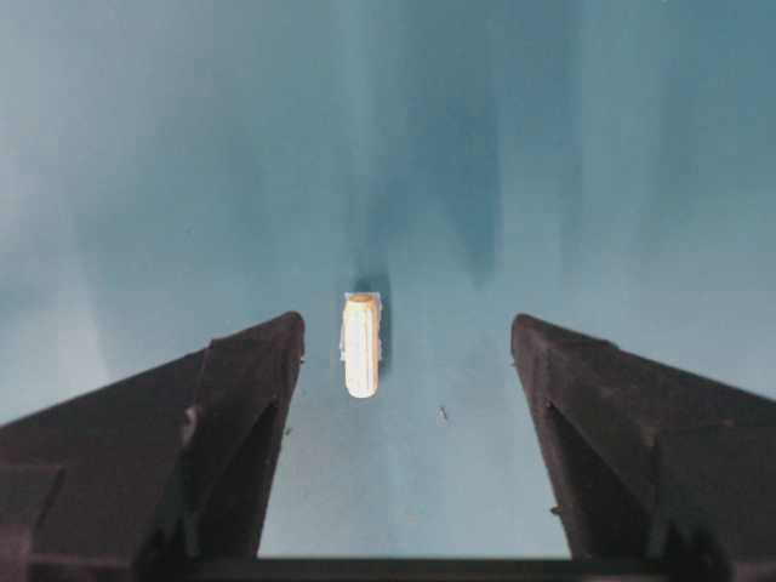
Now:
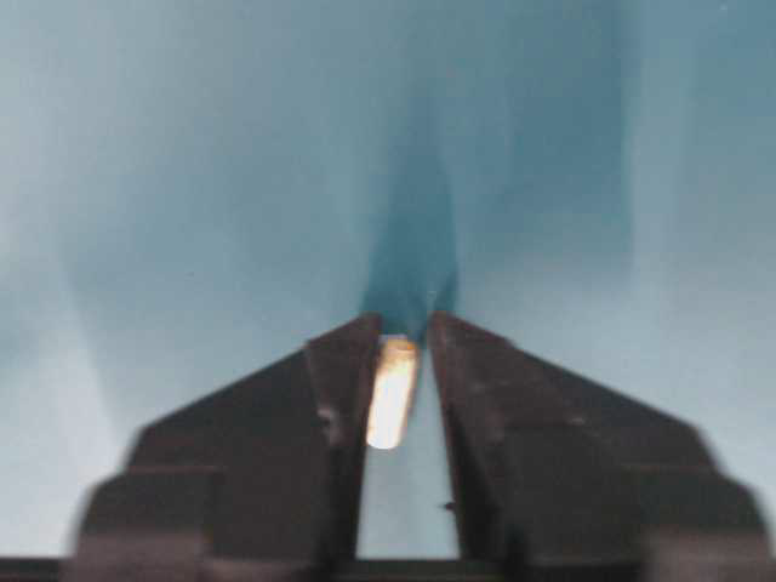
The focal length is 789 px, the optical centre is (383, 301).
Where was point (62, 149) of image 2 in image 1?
[76, 125]
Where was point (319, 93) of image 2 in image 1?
[301, 81]
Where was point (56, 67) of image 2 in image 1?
[74, 53]
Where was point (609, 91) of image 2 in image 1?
[550, 83]
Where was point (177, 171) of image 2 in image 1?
[176, 147]
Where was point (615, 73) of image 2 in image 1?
[555, 68]
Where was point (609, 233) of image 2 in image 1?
[552, 208]
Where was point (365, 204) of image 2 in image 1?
[340, 179]
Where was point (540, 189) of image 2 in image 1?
[492, 168]
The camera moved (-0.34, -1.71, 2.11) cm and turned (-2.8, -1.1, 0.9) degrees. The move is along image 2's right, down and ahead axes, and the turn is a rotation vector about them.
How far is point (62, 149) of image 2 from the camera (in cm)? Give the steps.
Same point in image 1: (76, 125)
Lens distortion: small
Without the rotation = (76, 125) rotated by (2.8, 1.1, -0.9) degrees = (87, 90)
Shift in y = 90 - 149 = -59 px
Pixels from centre = 90 - 301 = -211 px
Depth = (focal length * move down - pixels from centre * move ahead) / shift = (789 * (-1.71) - (-211) * 2.11) / (-59) = (-1349.19 - (-445.21)) / (-59) = -903.98 / (-59) = 15.3 cm
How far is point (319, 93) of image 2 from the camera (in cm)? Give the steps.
Same point in image 1: (301, 81)
Lens distortion: small
Without the rotation = (301, 81) rotated by (2.8, 1.1, -0.9) degrees = (311, 41)
Shift in y = 41 - 93 = -52 px
Pixels from centre = 41 - 301 = -260 px
Depth = (focal length * move down - pixels from centre * move ahead) / shift = (789 * (-1.71) - (-260) * 2.11) / (-52) = (-1349.19 - (-548.6)) / (-52) = -800.59 / (-52) = 15.4 cm
